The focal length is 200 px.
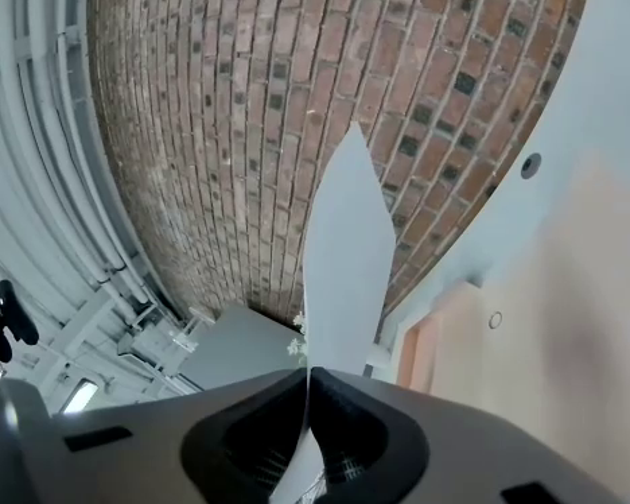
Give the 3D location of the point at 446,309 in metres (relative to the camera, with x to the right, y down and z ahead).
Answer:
(0.284, 0.119, 0.384)

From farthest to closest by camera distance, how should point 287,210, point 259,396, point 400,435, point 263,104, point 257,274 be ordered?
point 257,274, point 287,210, point 263,104, point 259,396, point 400,435

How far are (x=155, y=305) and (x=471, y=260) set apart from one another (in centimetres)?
239.6

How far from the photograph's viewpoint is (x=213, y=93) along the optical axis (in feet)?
1.63

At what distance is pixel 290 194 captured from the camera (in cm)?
63.0

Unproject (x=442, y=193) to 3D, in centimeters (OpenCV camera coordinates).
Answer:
(31.5, -15.1, 45.7)

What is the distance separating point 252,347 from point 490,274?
3.265 feet

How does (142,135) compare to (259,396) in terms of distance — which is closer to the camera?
(259,396)

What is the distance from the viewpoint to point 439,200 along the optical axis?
0.47 m

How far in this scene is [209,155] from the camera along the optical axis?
25.22 inches

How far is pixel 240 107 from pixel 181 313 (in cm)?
249.5

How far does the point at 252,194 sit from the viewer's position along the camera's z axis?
68.2 centimetres

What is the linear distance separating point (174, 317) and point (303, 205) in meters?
2.40

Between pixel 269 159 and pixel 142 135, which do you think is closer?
pixel 269 159

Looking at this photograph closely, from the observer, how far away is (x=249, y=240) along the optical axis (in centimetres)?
83.6

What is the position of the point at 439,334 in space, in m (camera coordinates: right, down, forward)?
(0.277, 0.178, 0.387)

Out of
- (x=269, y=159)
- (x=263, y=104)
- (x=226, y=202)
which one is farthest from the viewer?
(x=226, y=202)

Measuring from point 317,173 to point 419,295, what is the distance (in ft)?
1.59

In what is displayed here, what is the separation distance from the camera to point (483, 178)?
1.283 feet

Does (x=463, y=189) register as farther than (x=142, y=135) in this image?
No

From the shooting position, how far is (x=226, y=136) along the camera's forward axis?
0.58 meters

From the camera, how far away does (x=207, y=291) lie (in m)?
1.36

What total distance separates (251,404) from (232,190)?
754mm
